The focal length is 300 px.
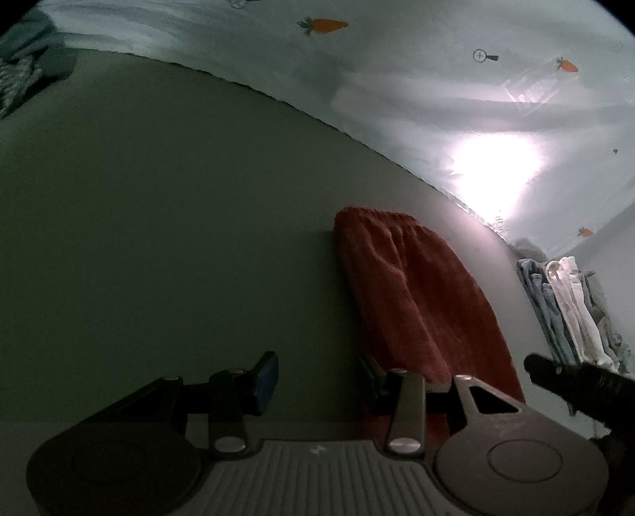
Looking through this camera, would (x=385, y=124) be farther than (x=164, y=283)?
Yes

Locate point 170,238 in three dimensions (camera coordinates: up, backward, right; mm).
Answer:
(37, -211, -119)

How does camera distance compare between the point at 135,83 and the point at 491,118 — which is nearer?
the point at 135,83

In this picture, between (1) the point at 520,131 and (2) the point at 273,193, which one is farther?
(1) the point at 520,131

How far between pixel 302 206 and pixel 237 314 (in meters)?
0.151

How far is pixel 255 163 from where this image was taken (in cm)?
31.1

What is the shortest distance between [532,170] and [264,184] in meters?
0.607

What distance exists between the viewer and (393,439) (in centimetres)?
6.2

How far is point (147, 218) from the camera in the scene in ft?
0.685

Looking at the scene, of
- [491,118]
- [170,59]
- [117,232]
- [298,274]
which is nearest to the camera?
[117,232]

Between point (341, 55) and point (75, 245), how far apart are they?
47.1 centimetres

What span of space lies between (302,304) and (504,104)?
546mm

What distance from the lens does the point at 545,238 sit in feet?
2.215

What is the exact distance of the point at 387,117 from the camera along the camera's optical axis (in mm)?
481

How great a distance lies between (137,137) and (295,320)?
0.831ft

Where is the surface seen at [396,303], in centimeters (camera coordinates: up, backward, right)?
(-1.3, -20.4, 5.2)

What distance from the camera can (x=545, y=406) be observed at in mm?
363

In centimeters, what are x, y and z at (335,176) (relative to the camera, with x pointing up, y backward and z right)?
(14.4, -37.8, 1.8)

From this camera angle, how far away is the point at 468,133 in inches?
19.06

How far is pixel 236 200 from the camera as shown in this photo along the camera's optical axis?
0.268 m

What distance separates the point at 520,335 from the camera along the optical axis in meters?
0.424

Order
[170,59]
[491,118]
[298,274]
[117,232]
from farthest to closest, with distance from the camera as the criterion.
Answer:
[491,118] > [170,59] > [298,274] > [117,232]

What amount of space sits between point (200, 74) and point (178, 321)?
43.3cm
